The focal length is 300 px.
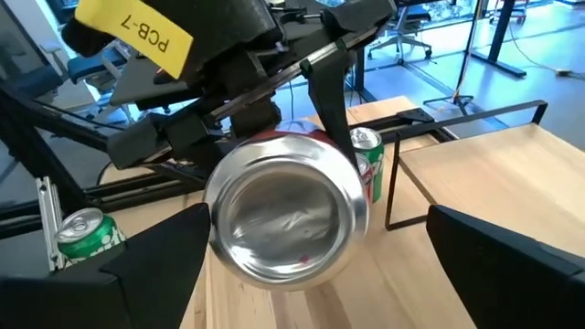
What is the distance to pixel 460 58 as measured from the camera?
9.622 feet

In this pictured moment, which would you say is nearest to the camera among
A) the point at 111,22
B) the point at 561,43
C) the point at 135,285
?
the point at 135,285

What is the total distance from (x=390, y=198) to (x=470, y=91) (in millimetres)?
2530

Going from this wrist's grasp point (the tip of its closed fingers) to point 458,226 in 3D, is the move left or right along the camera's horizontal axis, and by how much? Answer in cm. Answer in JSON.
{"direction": "right", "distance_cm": 3.8}

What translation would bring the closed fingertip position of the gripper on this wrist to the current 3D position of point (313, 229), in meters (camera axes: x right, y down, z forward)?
(-0.005, 0.007, 0.006)

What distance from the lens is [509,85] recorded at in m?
2.48

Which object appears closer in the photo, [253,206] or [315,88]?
[253,206]

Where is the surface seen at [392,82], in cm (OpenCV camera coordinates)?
(85.9, -74.4, 269.7)

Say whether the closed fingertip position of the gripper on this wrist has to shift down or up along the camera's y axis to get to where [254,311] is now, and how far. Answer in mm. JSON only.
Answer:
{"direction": "down", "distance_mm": 174}

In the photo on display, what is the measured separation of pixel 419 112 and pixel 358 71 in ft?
6.83

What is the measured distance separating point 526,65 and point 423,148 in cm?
315.5

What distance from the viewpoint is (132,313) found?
2.47 inches

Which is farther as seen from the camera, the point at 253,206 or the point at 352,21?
the point at 352,21

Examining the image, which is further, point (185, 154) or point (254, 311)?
point (254, 311)

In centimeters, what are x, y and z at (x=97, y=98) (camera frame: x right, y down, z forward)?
(-192.6, -63.2, 281.1)

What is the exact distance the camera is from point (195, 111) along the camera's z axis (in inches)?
6.84

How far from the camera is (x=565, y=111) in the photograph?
2.09 m

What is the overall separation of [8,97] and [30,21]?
283.4 cm

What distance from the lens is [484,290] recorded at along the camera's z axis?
0.08 m

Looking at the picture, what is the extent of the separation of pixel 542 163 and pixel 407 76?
267.4 centimetres

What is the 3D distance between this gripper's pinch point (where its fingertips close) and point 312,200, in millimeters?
8

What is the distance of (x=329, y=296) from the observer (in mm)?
392

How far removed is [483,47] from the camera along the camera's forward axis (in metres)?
3.05

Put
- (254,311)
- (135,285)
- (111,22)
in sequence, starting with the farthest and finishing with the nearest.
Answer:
(254,311), (111,22), (135,285)

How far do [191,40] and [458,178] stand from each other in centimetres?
31.1

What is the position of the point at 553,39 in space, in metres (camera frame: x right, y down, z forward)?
(2.653, -1.296, 3.057)

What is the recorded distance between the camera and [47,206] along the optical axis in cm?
48.4
